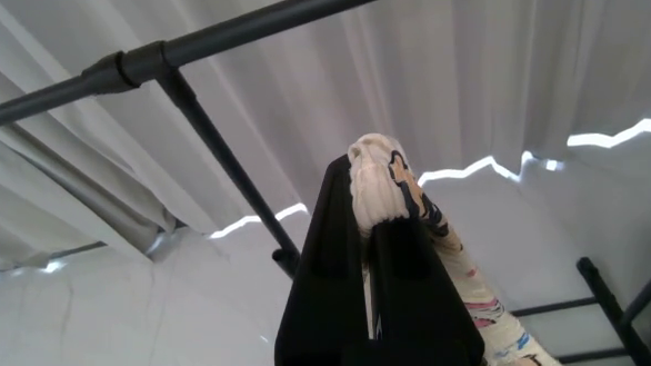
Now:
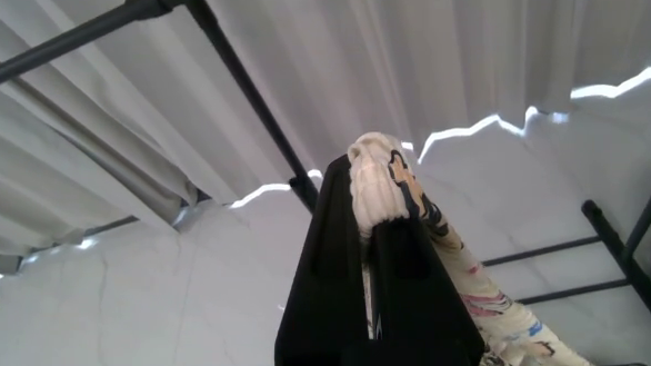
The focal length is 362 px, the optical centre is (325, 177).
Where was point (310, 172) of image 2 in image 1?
[294, 208]
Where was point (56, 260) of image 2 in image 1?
[17, 284]
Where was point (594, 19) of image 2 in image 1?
[596, 72]
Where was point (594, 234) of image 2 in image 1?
[590, 295]
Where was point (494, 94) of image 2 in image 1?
[490, 137]
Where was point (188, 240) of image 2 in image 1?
[163, 270]
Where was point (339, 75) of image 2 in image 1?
[331, 111]
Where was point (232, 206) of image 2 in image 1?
[212, 236]
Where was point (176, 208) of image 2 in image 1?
[151, 235]
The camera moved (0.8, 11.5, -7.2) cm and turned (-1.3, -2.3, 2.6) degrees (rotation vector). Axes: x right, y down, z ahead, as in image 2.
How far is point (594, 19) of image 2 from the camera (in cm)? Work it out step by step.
Same point in image 1: (596, 72)
Lens distortion: small
With the camera's turn undone = (596, 72) rotated by (1.3, 2.3, -2.6) degrees = (616, 47)
Shift in y = 47 - 19 = 28 px
Pixels from centre = 47 - 177 = -130 px
Depth = (focal length × move down - pixels from centre × move ahead) / shift = (362 × 11.5 - (-130) × (-7.2)) / 28 = (4163 - 936) / 28 = 3227 / 28 = 115.2 cm
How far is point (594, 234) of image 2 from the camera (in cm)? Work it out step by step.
Same point in image 1: (590, 295)
Lens distortion: small
With the camera's turn undone = (590, 295) rotated by (1.3, 2.3, -2.6) degrees = (616, 277)
Shift in y = 277 - 234 = 43 px
Pixels from centre = 277 - 177 = 100 px
Depth = (focal length × move down - pixels from centre × move ahead) / shift = (362 × 11.5 - 100 × (-7.2)) / 43 = (4163 - (-720)) / 43 = 4883 / 43 = 113.6 cm
